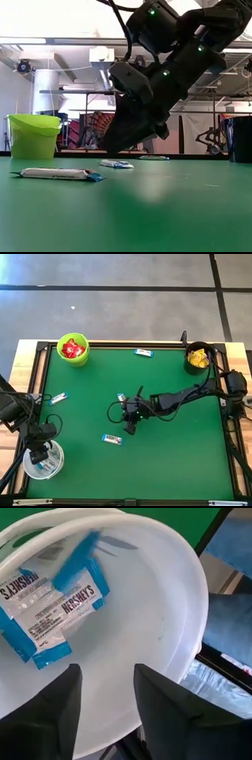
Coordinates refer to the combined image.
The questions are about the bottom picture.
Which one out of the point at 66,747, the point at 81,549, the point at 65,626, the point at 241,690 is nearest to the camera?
the point at 66,747

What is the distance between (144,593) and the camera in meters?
0.174

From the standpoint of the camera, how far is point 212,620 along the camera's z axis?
0.683 m

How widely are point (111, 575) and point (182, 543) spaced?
0.288 ft

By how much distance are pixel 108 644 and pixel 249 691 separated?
68.52 inches

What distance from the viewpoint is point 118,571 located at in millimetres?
181

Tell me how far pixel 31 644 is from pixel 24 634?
10 mm

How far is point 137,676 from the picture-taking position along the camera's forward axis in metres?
0.101

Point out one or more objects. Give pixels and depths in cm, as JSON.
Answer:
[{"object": "white bucket", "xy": [165, 648], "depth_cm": 17.4}, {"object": "bar", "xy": [77, 560], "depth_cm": 16.4}]

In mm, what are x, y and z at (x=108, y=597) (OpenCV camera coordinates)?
(-17, -33, 207)

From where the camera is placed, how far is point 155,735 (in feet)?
0.275

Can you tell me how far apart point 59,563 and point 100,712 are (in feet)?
0.376

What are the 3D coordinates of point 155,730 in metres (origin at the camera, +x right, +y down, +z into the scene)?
(0.010, 0.035, 0.084)

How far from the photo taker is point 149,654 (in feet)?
0.597

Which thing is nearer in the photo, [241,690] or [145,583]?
[145,583]

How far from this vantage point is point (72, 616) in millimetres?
187

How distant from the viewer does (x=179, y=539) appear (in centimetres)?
11.0

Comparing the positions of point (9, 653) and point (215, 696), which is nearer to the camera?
point (9, 653)
